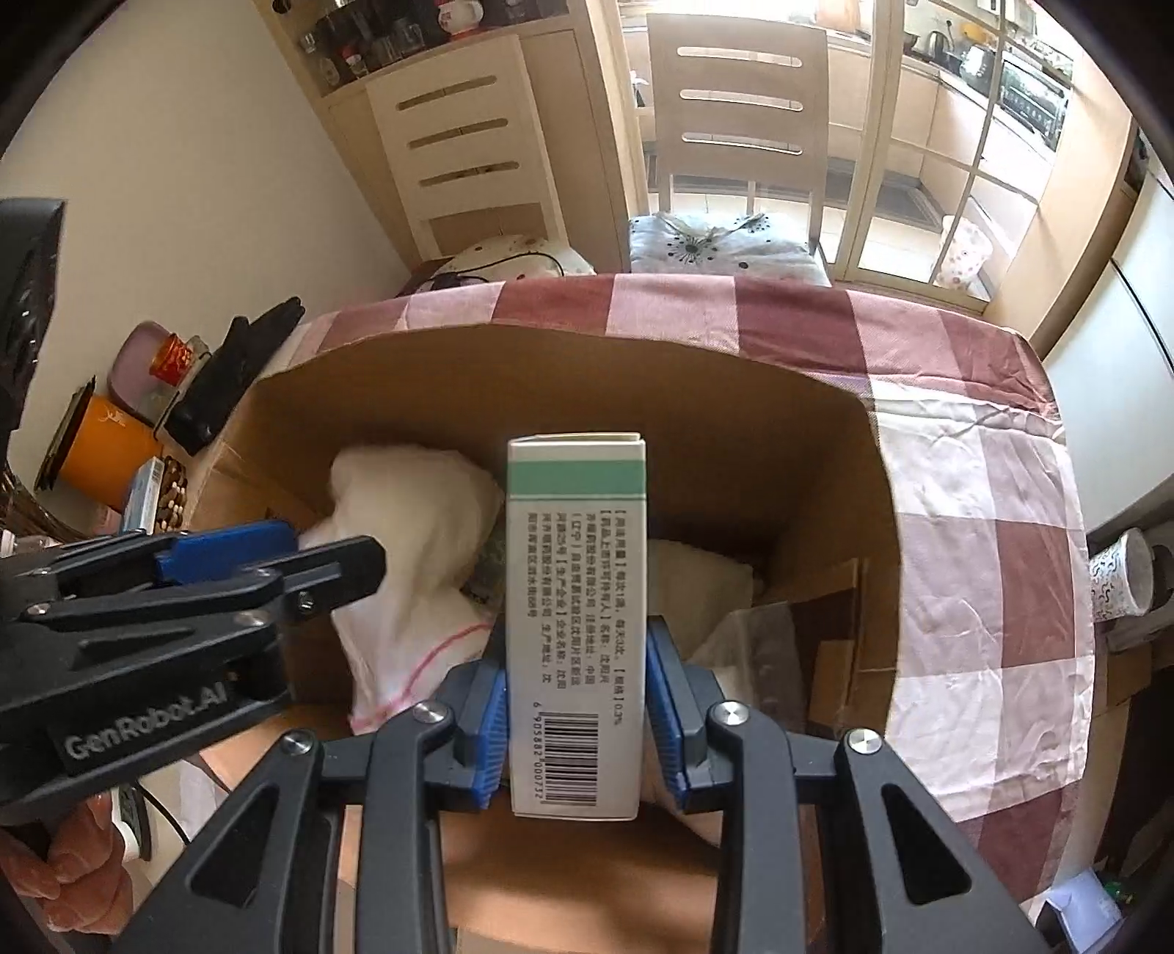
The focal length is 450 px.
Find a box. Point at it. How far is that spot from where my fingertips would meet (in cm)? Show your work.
Where the fingertips would meet: at (587, 623), depth ≈ 12.9 cm
Box: at (577, 505), depth ≈ 9.4 cm
Forward = object depth - fingertip depth = 9.4 - 12.9 = -3.5 cm
Right of the fingertips ≈ -0.2 cm
Down from the fingertips ≈ -3.5 cm
Distance = √(forward² + right² + down²) = √((-3.5)² + (-0.2)² + (-3.5)²) = 5.0 cm
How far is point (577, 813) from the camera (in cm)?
9.0
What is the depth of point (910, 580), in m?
0.213
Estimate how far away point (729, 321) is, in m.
0.302
